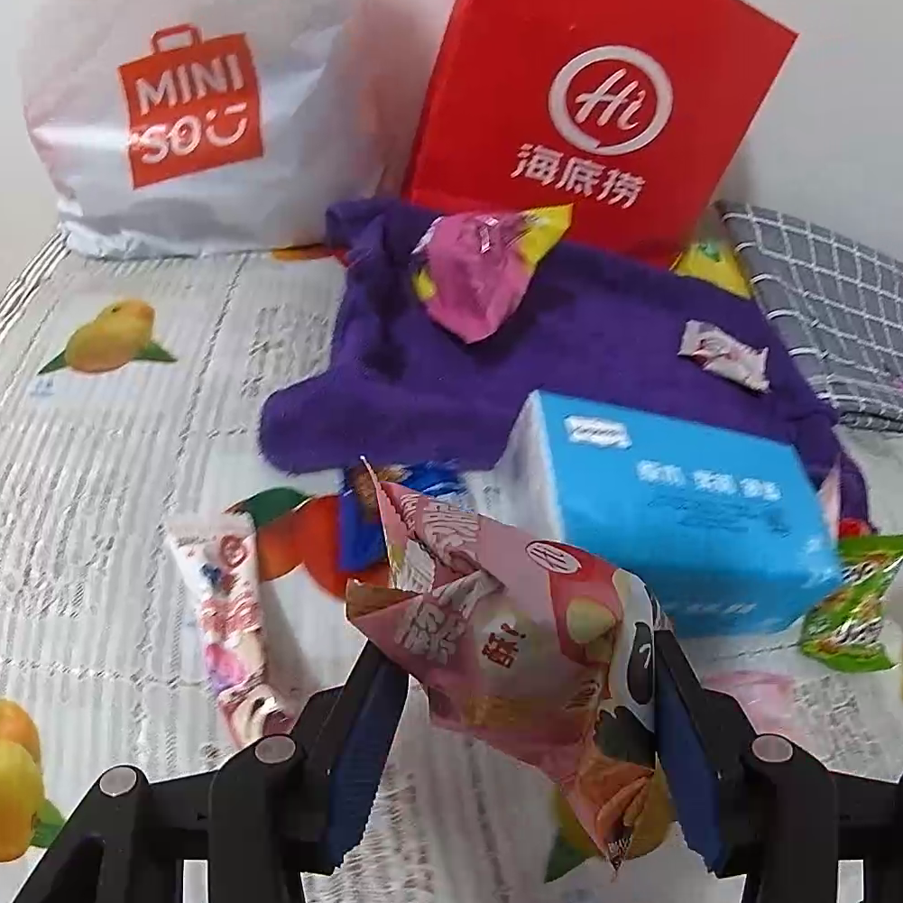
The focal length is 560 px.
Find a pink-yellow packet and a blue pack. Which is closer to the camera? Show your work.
Pink-yellow packet: at (523, 638), depth ≈ 9.7 cm
Blue pack: at (714, 515), depth ≈ 21.9 cm
Compare the depths: 9.7 < 21.9
Closer: pink-yellow packet
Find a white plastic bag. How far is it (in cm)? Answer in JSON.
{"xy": [253, 92], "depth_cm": 22.5}
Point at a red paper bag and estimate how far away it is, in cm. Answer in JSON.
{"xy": [599, 79], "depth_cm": 28.6}
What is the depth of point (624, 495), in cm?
20.9
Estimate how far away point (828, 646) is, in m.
0.261
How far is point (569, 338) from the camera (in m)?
0.364
